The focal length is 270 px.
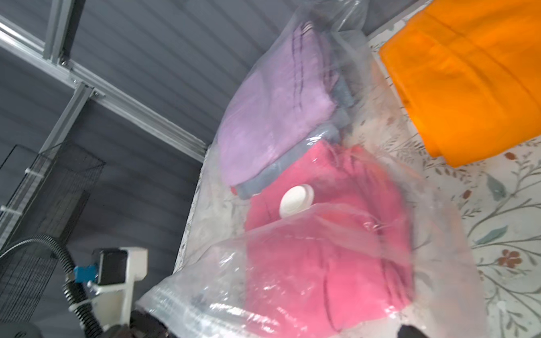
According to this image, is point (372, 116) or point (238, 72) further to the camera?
point (238, 72)

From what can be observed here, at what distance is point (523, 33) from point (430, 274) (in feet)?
0.769

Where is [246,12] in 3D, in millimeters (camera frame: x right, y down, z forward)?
(-49, -284, 549)

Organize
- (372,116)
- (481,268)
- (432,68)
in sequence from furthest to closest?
(372,116)
(432,68)
(481,268)

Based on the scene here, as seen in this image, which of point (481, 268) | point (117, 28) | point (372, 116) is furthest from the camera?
point (117, 28)

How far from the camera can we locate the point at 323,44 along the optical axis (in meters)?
0.487

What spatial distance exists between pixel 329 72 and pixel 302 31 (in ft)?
0.434

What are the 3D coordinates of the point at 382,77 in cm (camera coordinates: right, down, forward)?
(18.4, -13.9, 45.7)

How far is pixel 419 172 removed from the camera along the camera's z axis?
34.0 cm

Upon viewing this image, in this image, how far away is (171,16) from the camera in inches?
22.89

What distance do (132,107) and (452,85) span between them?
0.810 metres

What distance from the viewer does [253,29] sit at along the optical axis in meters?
0.575

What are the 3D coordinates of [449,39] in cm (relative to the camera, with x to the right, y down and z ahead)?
(19.9, -13.3, 31.3)

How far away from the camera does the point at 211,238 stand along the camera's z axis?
2.133ft

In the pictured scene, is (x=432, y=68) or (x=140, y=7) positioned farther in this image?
(x=140, y=7)

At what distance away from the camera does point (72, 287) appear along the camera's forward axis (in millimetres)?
244

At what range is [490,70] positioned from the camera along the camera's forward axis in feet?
0.906

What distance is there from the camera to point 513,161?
0.273 metres

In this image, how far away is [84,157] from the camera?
2.329ft

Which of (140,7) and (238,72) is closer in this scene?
(140,7)

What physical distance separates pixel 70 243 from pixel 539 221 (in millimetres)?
831

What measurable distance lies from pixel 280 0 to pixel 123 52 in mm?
418

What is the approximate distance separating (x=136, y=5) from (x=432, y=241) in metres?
0.660
